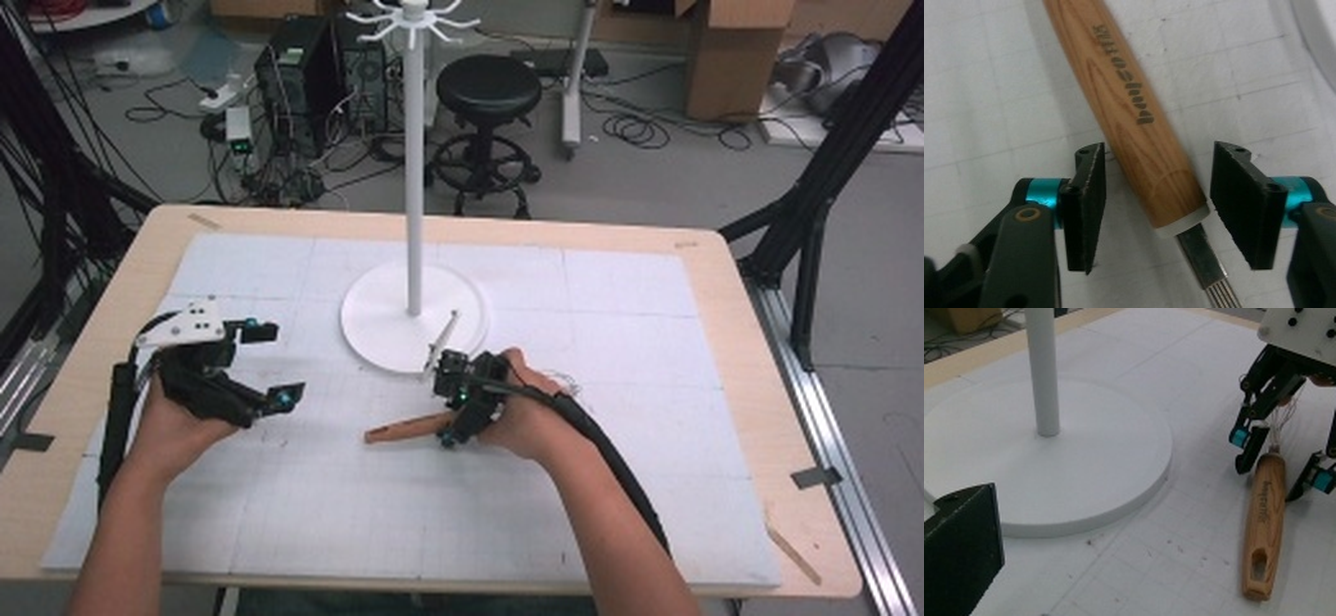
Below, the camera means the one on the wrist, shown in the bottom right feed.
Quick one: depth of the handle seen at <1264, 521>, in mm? ~234 mm.
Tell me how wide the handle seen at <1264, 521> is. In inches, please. ~0.9 in.
